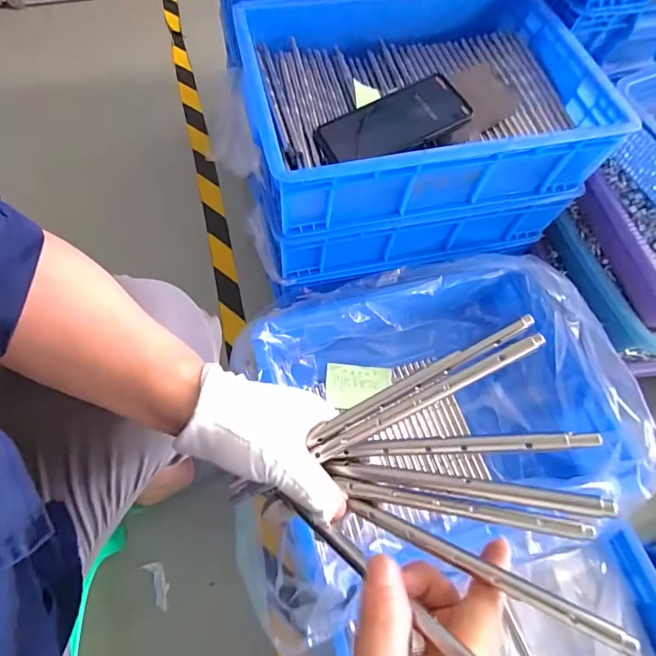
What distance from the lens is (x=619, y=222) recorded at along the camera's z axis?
61.7 cm

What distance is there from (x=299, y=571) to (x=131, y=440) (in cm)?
26.1

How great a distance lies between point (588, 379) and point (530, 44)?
0.443 m

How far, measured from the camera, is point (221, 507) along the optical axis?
66.8 centimetres

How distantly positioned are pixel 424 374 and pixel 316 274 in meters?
0.364

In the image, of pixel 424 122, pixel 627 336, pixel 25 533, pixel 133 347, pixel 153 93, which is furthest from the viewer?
pixel 153 93

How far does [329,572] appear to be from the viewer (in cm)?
46.1

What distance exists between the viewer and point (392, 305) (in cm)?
60.2

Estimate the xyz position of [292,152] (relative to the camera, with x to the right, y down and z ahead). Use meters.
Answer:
(-0.041, -0.203, 0.473)

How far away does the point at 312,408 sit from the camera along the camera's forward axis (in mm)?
280

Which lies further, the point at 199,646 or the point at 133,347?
the point at 199,646

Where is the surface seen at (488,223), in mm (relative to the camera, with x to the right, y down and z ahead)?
(214, -145, 584)

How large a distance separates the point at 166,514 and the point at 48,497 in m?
0.354

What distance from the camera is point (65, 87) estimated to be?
1.224 meters

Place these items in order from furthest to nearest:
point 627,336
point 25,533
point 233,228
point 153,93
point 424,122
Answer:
point 153,93 > point 233,228 > point 627,336 > point 424,122 > point 25,533

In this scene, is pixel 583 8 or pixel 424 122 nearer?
pixel 424 122

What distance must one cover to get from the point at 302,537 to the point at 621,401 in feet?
1.304

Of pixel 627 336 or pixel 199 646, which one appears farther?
pixel 627 336

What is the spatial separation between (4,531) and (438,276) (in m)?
0.523

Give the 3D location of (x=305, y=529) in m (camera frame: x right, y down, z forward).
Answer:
(-0.027, 0.213, 0.487)

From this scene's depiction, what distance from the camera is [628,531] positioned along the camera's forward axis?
60.3cm

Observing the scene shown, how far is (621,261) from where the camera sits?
2.190ft

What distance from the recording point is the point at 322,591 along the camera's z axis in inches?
18.79
